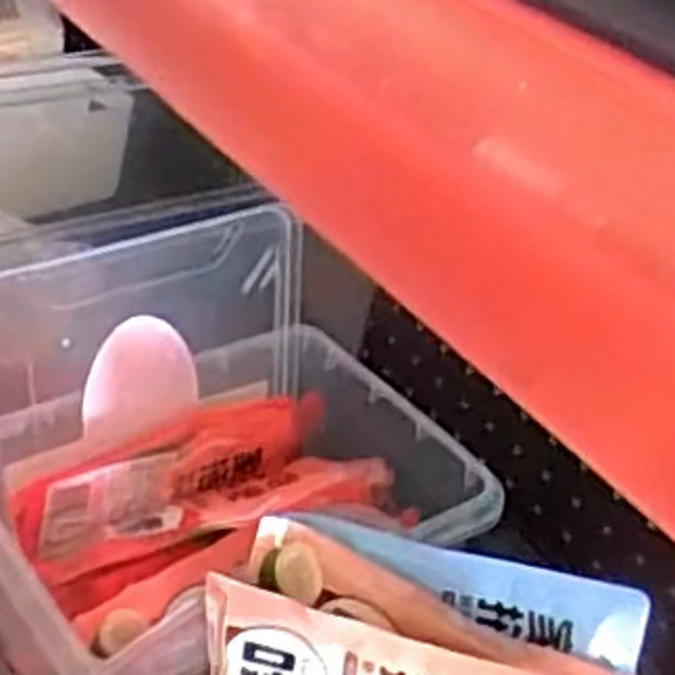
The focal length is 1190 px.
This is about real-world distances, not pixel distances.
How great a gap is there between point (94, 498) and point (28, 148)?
0.978 ft

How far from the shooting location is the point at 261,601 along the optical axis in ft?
1.255

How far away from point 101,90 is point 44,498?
319mm

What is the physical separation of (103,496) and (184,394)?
61mm

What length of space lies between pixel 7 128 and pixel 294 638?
45.1 centimetres

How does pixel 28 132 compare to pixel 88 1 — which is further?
pixel 28 132

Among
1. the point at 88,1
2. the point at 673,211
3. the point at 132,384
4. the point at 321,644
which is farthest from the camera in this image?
the point at 132,384

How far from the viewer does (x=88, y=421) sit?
0.530m

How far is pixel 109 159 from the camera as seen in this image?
0.737 metres

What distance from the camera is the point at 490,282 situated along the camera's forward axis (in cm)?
13.8

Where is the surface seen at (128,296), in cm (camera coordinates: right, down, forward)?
(-9.1, -1.8, 51.8)

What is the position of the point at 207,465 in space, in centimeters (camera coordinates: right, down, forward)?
(-6.0, 5.9, 54.7)

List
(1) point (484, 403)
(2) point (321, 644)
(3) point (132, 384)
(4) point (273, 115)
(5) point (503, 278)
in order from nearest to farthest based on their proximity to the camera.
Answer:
1. (5) point (503, 278)
2. (4) point (273, 115)
3. (2) point (321, 644)
4. (3) point (132, 384)
5. (1) point (484, 403)

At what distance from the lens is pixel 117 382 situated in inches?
20.67

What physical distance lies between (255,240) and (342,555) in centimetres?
18.1

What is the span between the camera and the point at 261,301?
559 mm

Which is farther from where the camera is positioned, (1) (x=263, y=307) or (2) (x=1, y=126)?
(2) (x=1, y=126)

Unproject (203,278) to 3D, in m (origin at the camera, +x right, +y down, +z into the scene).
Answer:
(-0.059, -0.026, 0.521)

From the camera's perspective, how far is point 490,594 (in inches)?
15.44

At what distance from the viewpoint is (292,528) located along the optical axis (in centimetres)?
40.8

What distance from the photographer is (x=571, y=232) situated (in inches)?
5.02

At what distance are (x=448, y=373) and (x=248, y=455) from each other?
0.657 feet
